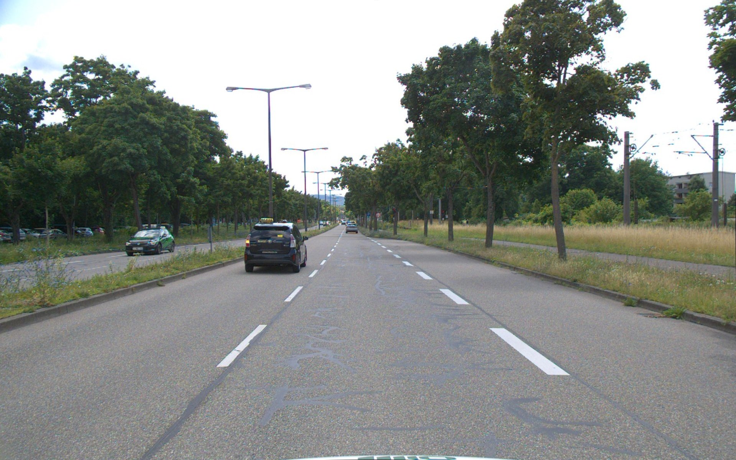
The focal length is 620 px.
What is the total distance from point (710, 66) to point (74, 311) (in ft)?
37.8

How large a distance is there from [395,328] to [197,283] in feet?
26.9

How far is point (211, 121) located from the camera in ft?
234

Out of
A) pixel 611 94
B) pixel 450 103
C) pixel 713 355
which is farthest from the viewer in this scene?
pixel 450 103

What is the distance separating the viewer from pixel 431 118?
33047 mm

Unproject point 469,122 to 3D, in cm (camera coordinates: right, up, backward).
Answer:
(530, 551, -3450)

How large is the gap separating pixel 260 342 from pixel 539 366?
11.7 ft

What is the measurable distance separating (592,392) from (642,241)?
28.0 meters

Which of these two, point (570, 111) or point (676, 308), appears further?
point (570, 111)

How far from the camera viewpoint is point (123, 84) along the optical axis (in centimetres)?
5017

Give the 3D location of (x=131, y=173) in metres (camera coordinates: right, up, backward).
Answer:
(-18.38, 3.80, -46.91)

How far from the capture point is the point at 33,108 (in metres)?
49.1

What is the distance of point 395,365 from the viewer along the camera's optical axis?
6.97 meters

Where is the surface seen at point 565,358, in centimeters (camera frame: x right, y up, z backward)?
(228, -151, -738)

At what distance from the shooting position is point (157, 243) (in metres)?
35.1

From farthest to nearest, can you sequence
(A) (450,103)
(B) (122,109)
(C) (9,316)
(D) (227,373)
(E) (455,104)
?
1. (B) (122,109)
2. (E) (455,104)
3. (A) (450,103)
4. (C) (9,316)
5. (D) (227,373)

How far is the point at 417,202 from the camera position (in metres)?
67.4

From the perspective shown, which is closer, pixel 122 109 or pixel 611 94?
pixel 611 94

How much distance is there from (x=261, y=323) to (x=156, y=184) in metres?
55.4

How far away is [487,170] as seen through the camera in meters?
33.5

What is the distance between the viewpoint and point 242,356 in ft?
24.3

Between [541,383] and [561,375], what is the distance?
408 millimetres

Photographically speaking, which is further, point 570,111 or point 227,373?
point 570,111
